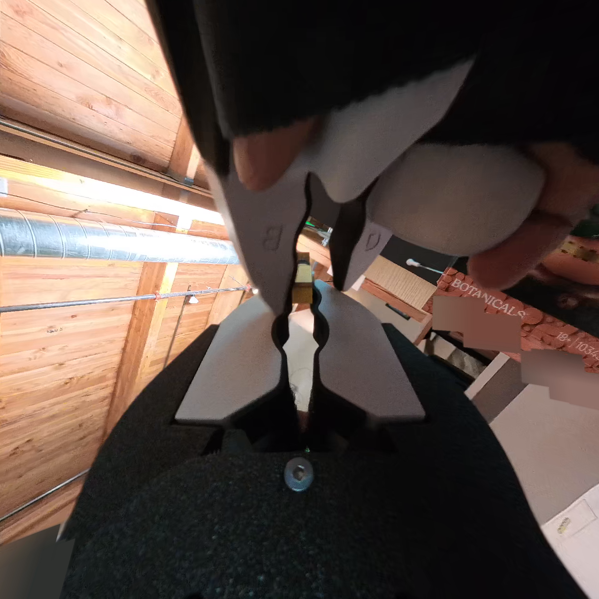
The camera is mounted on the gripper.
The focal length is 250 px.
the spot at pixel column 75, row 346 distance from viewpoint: 269 centimeters
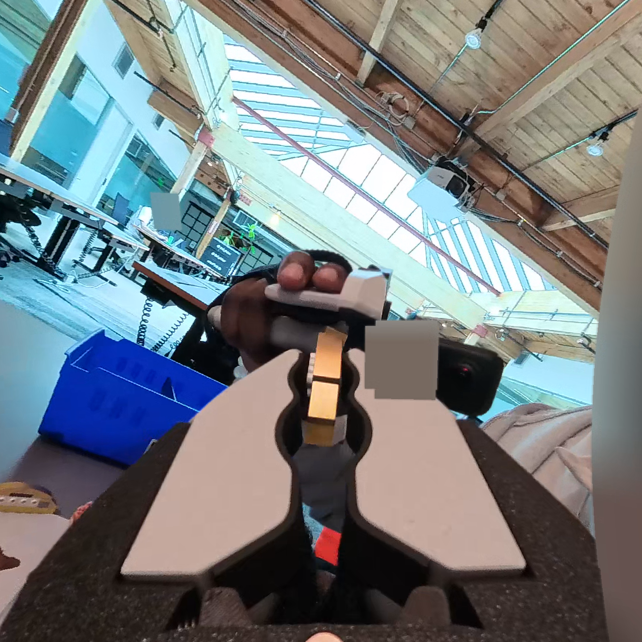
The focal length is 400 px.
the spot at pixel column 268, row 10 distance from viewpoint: 433 centimeters
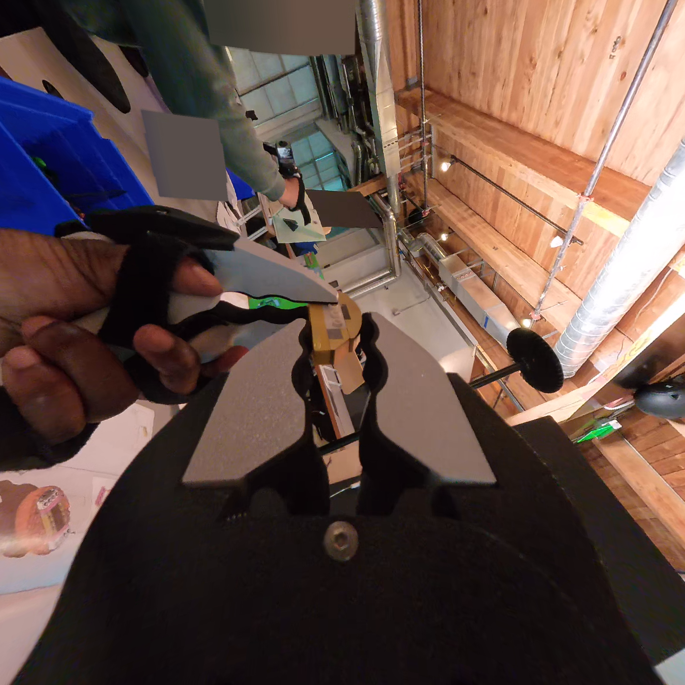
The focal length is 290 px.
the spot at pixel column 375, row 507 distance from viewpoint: 42 centimeters
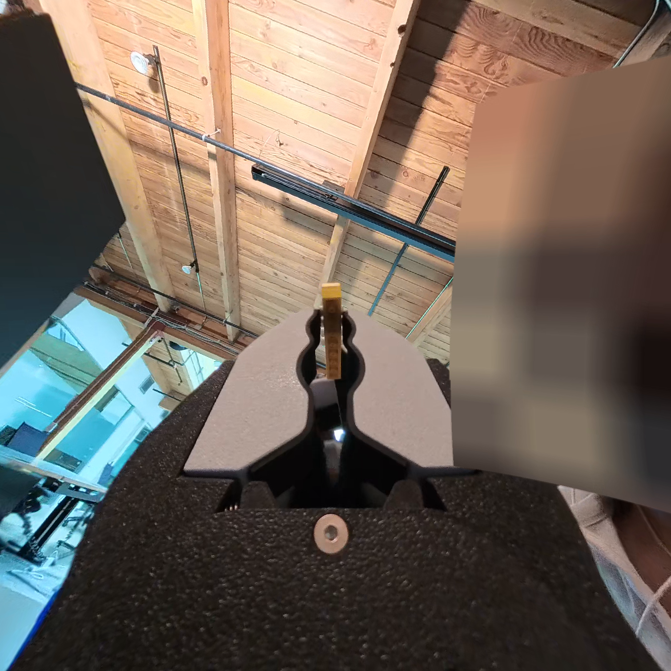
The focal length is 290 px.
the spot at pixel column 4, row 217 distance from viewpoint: 33 centimeters
